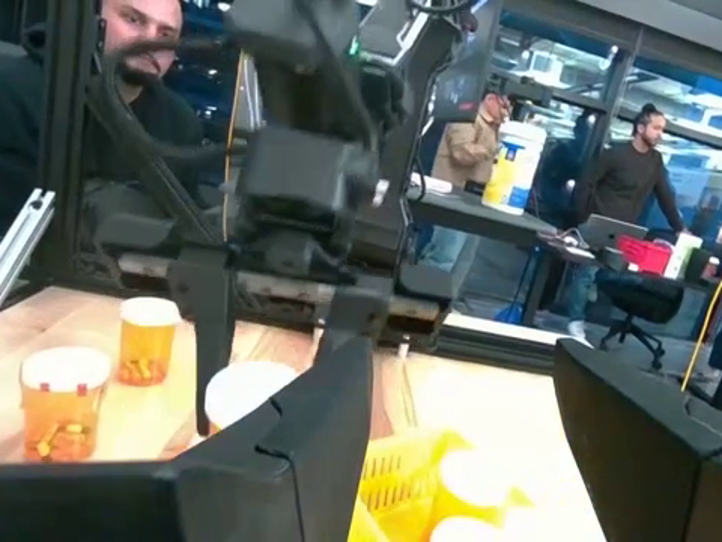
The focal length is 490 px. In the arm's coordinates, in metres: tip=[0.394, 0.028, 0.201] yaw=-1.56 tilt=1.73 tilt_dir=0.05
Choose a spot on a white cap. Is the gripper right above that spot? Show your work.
White cap: at (62, 369)
Where the gripper would land: below the picture
Error right in the picture ≈ -0.214 m
Error up in the picture ≈ 0.182 m
Picture right, in the arm's axes = (cos(yaw), sin(yaw)) = (cos(-1.56), sin(-1.56)) = (0.011, -1.000)
Picture up, in the arm's axes = (-sin(yaw), cos(yaw)) = (1.000, 0.011)
Move = error right × picture right + error up × picture up = -0.214 × (0.011, -1.000) + 0.182 × (1.000, 0.011) = (0.180, 0.216) m
Target = tip + move = (0.394, 0.028) + (0.180, 0.216) = (0.574, 0.244) m
Length of the move = √(0.180² + 0.216²) = 0.281 m
Lined up (within 0.02 m)? 0.281 ≥ 0.02, so no
